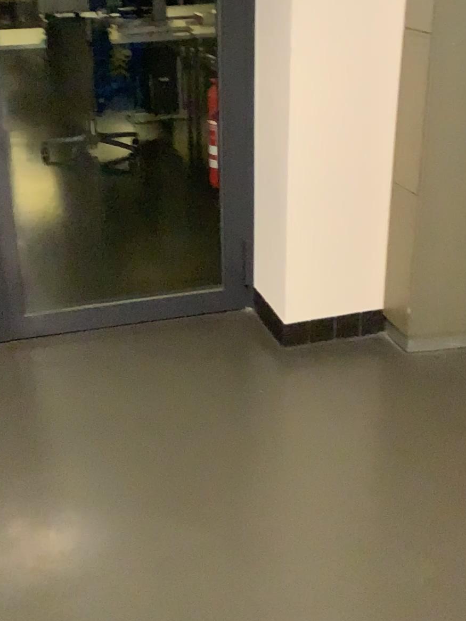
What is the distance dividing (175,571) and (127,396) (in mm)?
778

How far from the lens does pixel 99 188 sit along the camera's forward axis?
4.38 m

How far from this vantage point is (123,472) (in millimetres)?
2325

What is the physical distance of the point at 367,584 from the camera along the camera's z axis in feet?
6.44

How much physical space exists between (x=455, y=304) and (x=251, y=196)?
803 mm

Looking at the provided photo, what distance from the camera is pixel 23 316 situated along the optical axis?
3030 mm

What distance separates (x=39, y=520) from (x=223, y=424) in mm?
628

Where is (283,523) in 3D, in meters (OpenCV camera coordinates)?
(0.12, 0.53, 2.14)

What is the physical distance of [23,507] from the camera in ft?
7.17

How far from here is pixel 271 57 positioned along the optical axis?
284 cm

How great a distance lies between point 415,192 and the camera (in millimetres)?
2715

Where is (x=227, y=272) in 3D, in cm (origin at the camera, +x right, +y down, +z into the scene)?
(-2, -15, 326)

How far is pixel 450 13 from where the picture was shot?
2.47 meters

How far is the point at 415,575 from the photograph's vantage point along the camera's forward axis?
78.2 inches

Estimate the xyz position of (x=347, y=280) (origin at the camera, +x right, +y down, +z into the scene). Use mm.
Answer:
(402, -107, 3005)

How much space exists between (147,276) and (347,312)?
86 cm

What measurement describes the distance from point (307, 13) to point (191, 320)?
1190 mm

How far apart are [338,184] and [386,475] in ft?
3.29
